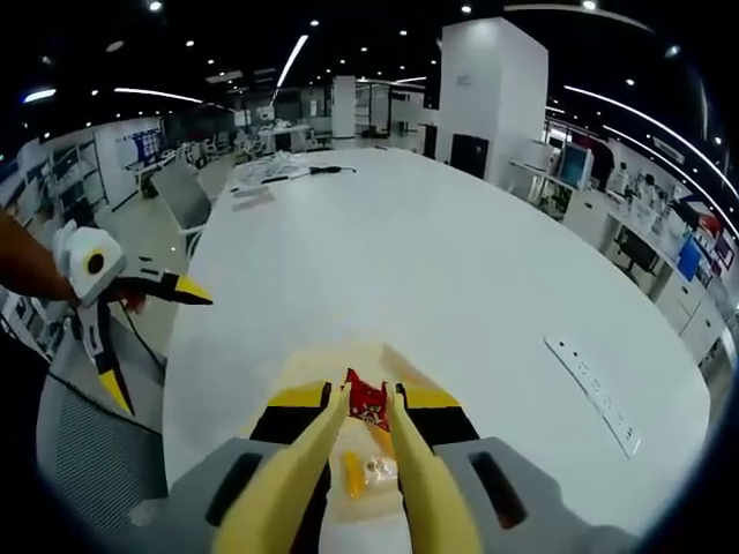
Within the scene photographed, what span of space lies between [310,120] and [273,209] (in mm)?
6209

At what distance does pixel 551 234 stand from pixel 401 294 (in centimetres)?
61.7

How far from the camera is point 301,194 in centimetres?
78.1

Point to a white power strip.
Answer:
(595, 392)

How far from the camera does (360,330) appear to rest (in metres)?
0.342

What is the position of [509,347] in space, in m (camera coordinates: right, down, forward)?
(0.215, 0.105, 0.311)

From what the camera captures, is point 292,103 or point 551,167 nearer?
point 551,167

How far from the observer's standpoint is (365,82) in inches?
200.16

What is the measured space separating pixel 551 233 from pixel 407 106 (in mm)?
6640

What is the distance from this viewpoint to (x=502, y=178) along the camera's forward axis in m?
2.387

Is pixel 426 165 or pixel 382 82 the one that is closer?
pixel 426 165

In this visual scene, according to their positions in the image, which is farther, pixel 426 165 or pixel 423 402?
pixel 426 165

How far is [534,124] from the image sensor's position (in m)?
2.053

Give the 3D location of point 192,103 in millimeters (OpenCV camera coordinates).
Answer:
(-4888, -4907, 4150)

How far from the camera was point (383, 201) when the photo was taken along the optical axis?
2.398ft

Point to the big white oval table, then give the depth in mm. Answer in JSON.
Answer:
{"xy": [439, 266], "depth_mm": 467}

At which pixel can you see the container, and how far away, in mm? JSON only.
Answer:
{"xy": [304, 375], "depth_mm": 263}

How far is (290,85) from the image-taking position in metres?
4.934

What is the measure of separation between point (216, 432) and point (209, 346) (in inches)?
5.42

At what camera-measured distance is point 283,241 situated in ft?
1.745
